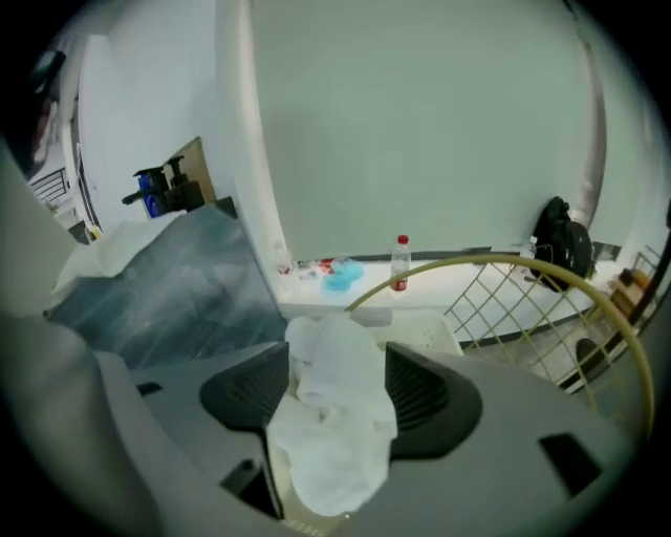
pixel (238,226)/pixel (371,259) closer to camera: pixel (238,226)
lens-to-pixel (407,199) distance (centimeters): 50.9
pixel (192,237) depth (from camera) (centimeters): 25.8
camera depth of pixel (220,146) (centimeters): 30.6
